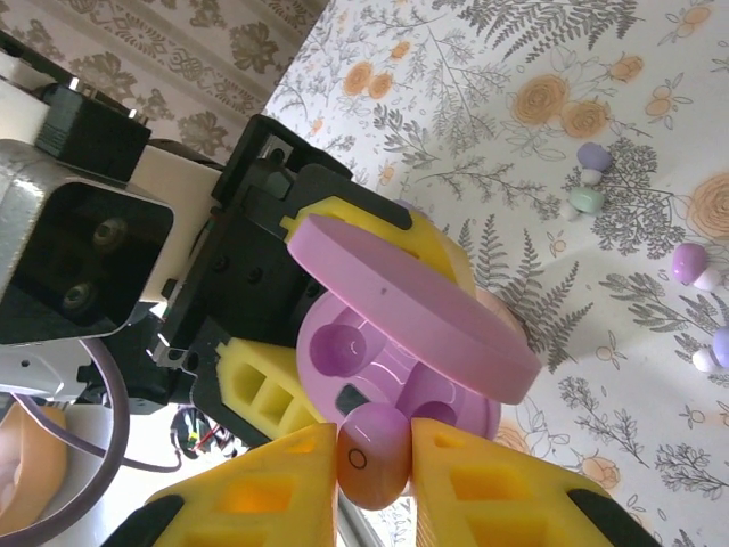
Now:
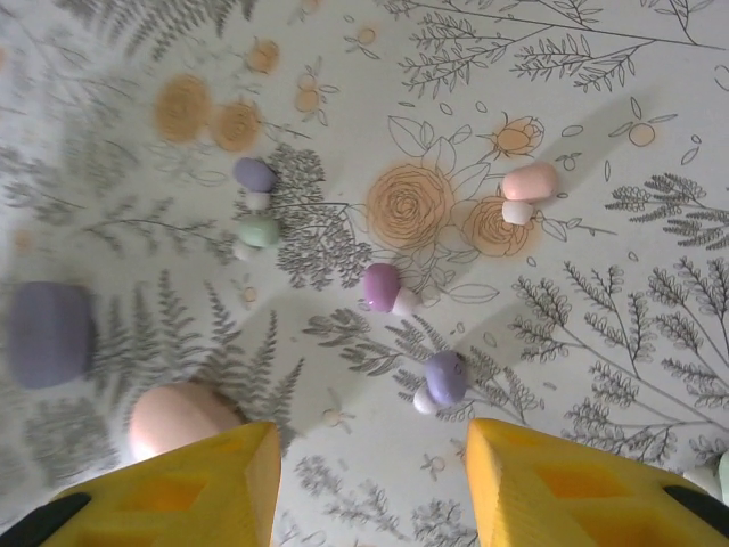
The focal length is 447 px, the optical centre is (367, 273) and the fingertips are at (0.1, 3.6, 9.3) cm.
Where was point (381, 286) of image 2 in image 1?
[687, 263]
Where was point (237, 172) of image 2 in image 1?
[580, 153]
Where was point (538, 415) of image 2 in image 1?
out of view
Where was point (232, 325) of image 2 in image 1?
[537, 265]
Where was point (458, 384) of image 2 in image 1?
out of view
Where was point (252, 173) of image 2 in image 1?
[594, 155]
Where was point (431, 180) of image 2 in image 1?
out of view
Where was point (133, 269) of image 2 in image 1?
[467, 209]
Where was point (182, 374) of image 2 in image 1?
[485, 291]
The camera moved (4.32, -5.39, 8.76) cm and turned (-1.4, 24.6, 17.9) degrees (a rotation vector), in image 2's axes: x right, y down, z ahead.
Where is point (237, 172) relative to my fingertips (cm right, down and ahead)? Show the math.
Match in image 1: (580, 153)
Lens distortion: small
Corrected for the turn = (580, 153) rotated by (1.4, -24.6, -17.9) degrees = (334, 125)
Shift in x = 334 - 237 = 97 px
Pixels from centre = 334 - 367 = -33 px
Depth = (focal length * move right - pixels from centre * move ahead) / shift = (447 * 4.32 - (-33) * 8.76) / 97 = (1931.04 - (-289.08)) / 97 = 2220.12 / 97 = 22.9 cm
Right of the camera = (x - centre x) * depth / focal length = (237 - 367) * 22.9 / 447 = -6.7 cm
Down from the camera = (y - centre y) * depth / focal length = (172 - 273) * 22.9 / 447 = -5.2 cm
From the fingertips = (right, down, depth) - fingertips = (-6.7, -5.2, 22.9) - (0.1, 3.6, 9.3) = (-6.8, -8.8, 13.6) cm
Between the fingers? no
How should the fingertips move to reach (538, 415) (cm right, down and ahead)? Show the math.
Match in image 1: out of view, so can't triangulate
Depth by eye ~ 17.9 cm
Right of the camera = (x - centre x) * depth / focal length = (538 - 367) * 17.9 / 447 = 6.8 cm
Down from the camera = (y - centre y) * depth / focal length = (415 - 273) * 17.9 / 447 = 5.7 cm
From the fingertips = (right, down, depth) - fingertips = (6.8, 5.7, 17.9) - (0.1, 3.6, 9.3) = (6.7, 2.1, 8.6) cm
Between the fingers? no
